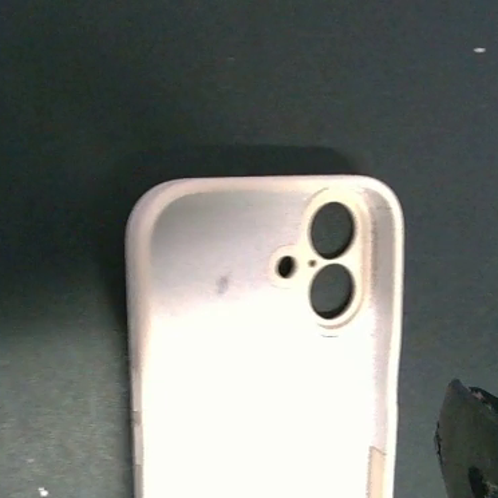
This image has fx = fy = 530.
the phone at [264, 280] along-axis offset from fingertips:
5.1 cm
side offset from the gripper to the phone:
right 1.7 cm
